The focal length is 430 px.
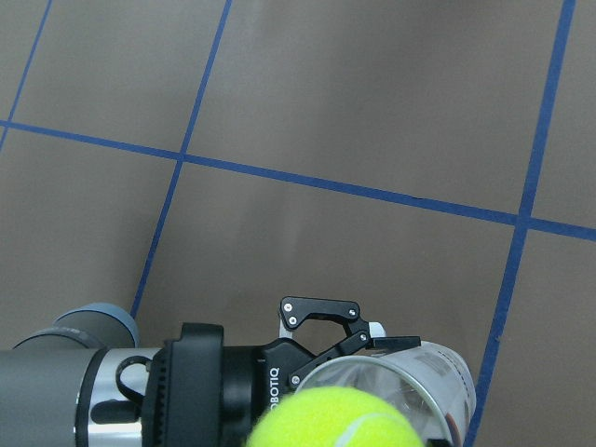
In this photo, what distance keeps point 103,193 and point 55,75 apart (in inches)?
10.16

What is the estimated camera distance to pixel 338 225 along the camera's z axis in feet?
1.466

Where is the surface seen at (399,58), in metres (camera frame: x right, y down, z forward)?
(0.107, -0.172, 0.451)

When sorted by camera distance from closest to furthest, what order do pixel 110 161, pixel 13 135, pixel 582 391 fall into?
pixel 582 391, pixel 110 161, pixel 13 135

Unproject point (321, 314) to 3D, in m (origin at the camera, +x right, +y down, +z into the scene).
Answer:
(0.017, 0.066, 0.309)

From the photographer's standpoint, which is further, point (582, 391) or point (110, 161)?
point (110, 161)

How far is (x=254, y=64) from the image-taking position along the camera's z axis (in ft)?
1.746

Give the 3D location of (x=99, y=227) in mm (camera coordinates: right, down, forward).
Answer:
(-277, 8, 598)

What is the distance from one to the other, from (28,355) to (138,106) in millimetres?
420

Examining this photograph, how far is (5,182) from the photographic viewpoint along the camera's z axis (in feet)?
2.338

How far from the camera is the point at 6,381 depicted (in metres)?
0.256

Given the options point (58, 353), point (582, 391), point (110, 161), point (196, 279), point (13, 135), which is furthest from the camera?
point (13, 135)

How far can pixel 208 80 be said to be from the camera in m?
0.561

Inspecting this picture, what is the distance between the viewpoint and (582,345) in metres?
0.340

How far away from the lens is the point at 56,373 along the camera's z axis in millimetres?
261

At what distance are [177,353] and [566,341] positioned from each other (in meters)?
0.307

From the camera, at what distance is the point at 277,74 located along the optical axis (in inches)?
20.24

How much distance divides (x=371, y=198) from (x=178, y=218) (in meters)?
0.248

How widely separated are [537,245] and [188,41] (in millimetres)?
497

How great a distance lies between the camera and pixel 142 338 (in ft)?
1.740

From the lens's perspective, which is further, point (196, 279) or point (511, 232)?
point (196, 279)

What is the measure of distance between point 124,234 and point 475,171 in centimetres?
43.9

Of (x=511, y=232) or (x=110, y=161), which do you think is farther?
(x=110, y=161)
